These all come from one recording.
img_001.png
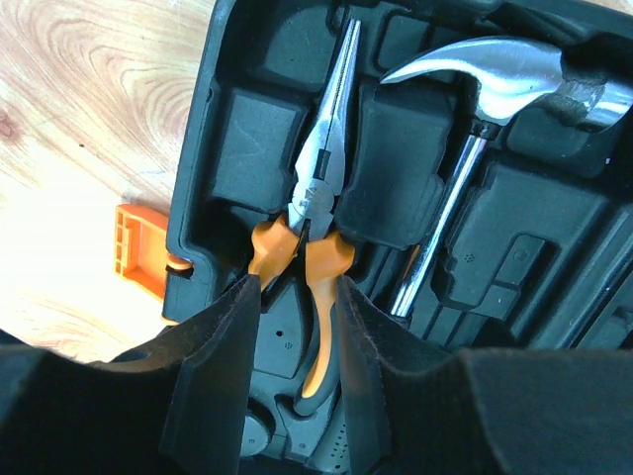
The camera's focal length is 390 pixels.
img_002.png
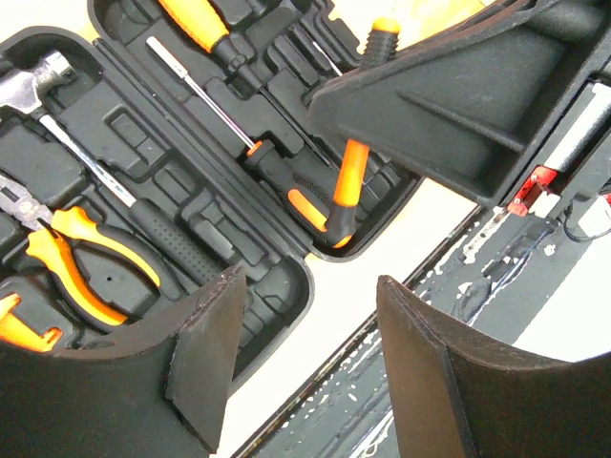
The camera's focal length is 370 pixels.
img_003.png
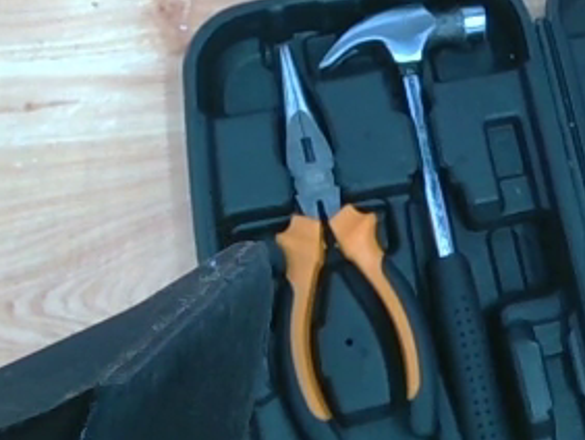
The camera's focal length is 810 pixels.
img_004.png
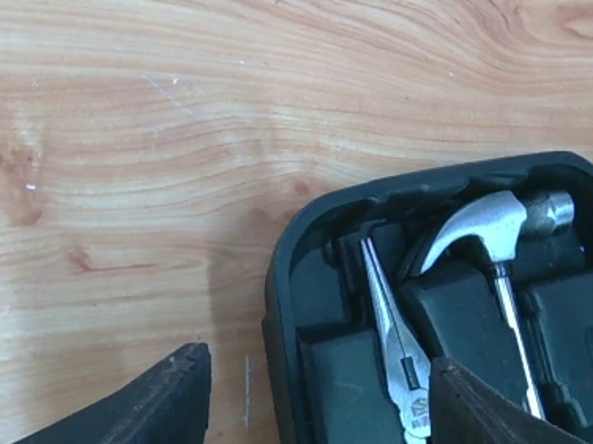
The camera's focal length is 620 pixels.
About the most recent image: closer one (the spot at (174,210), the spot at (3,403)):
The spot at (3,403).
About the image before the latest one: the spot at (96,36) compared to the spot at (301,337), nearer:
The spot at (301,337).
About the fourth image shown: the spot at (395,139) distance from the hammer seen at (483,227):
5.1 cm.
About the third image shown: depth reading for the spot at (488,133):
32.7 cm.
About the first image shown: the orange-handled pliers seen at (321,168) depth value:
12.7 cm.
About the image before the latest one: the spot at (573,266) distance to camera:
30.8 cm.
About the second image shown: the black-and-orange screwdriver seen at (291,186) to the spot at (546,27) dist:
18.0 cm.
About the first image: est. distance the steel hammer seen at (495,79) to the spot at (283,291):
10.6 cm.
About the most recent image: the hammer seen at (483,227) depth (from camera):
21.2 cm.
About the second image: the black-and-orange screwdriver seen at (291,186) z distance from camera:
26.9 cm.
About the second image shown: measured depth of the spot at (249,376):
25.7 cm.
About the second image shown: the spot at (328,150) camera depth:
28.7 cm.
